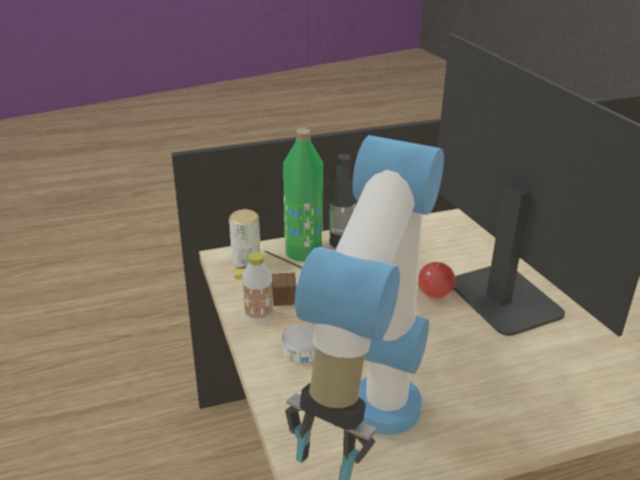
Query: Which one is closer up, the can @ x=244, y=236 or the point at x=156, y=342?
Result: can @ x=244, y=236
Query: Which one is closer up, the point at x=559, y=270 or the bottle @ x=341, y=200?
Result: point at x=559, y=270
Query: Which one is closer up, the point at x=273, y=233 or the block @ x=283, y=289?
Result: block @ x=283, y=289
